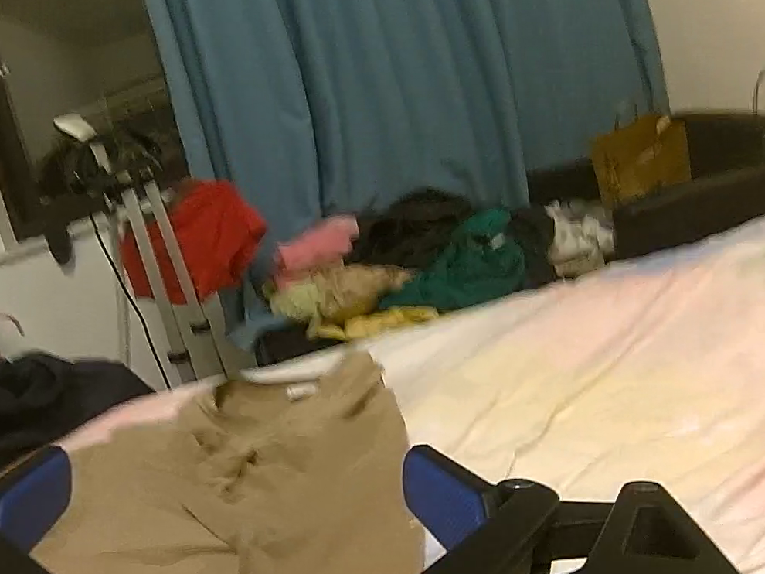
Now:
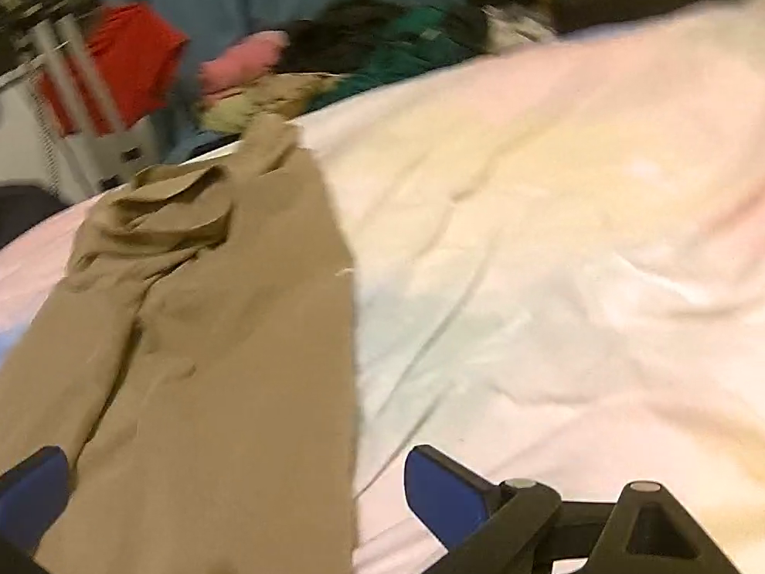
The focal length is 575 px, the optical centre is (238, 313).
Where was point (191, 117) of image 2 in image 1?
[261, 295]
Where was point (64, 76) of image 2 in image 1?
[144, 241]
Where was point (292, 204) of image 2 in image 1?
[373, 451]
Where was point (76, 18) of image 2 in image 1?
[161, 187]
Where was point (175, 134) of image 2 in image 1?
[245, 310]
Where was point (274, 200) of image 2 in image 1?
[357, 445]
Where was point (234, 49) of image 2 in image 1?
[309, 234]
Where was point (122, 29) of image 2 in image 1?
[205, 206]
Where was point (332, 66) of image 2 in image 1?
[402, 261]
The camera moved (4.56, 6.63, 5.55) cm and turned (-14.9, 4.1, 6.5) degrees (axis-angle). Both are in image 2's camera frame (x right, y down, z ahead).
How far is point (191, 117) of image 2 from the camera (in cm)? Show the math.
In image 1: (261, 295)
Lens distortion: too large to triangulate
Estimated depth: about 148.8 cm
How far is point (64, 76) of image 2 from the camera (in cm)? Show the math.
In image 1: (144, 241)
Lens distortion: too large to triangulate
Estimated depth: about 109.0 cm
